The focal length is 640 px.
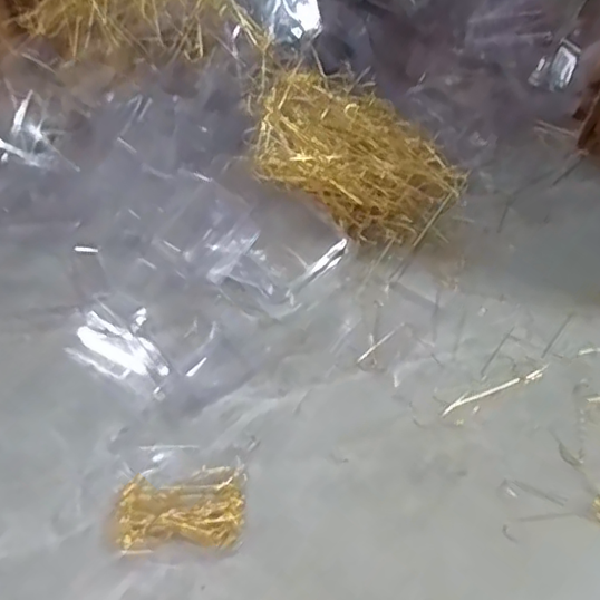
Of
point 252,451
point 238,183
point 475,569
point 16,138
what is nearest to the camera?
point 475,569

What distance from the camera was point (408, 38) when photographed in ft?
2.191

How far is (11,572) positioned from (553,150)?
1.753 ft

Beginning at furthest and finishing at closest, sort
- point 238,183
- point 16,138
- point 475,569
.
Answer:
point 16,138 → point 238,183 → point 475,569

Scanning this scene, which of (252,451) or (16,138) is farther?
(16,138)

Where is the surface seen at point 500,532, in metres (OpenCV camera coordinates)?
(0.110, 0.128, 0.351)

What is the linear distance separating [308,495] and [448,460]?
8.6 centimetres

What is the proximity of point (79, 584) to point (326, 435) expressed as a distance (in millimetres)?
159

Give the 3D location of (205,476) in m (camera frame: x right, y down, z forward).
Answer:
(-0.054, 0.101, 0.370)

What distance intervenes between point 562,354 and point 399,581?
19.3 centimetres

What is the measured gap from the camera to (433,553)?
346 mm

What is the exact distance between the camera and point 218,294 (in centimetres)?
47.0

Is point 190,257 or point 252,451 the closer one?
point 252,451

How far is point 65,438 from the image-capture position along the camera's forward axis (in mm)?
410

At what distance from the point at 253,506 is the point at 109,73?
372 mm

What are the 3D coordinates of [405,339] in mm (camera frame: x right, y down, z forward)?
(73, 27, 444)

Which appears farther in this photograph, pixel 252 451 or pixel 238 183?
pixel 238 183

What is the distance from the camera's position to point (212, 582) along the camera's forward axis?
342 mm

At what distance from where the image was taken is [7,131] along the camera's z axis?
1.747ft

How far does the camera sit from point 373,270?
0.489 metres

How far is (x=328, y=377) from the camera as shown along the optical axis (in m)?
0.428

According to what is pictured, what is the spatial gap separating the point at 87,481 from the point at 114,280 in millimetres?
165

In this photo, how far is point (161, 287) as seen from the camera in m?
0.484
